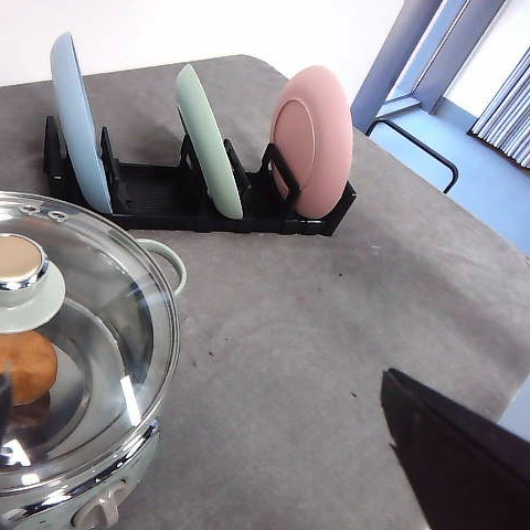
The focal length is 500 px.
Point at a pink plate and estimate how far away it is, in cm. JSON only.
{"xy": [311, 129], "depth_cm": 62.8}
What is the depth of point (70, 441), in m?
0.40
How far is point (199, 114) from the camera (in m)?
0.57
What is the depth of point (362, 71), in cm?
170.0
